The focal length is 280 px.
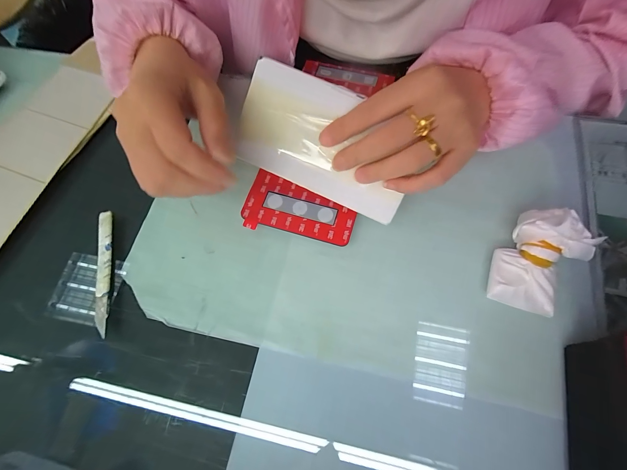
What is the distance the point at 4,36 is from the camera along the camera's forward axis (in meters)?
1.002

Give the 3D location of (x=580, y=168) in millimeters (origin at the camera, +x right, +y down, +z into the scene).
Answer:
(248, -62, 259)

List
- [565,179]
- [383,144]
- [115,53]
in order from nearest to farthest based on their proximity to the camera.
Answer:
[383,144] < [115,53] < [565,179]

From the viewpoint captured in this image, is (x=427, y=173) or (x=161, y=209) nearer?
(x=427, y=173)

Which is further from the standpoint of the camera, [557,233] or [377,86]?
[377,86]

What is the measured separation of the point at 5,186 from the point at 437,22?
47.6 cm

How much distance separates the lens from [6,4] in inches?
42.45

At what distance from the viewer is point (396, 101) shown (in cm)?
19.2

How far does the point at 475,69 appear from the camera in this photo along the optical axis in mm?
218

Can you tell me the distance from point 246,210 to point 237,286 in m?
0.068

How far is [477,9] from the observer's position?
0.785ft

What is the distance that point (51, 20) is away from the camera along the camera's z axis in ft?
2.338

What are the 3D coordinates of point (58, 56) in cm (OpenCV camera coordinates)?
(-30.9, -21.5, 33.6)

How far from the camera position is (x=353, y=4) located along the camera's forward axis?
241 mm

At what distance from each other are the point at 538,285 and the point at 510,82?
15.1cm

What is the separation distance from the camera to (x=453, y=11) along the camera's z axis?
0.778 ft

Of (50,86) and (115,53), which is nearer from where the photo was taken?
(115,53)

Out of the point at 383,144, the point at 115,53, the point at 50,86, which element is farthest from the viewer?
the point at 50,86

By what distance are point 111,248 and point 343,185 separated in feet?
0.694

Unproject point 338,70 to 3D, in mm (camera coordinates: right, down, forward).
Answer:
(27, -181, 305)

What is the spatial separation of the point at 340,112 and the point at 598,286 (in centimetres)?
24.9

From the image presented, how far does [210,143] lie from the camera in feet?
0.604

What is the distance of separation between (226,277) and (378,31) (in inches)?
10.62
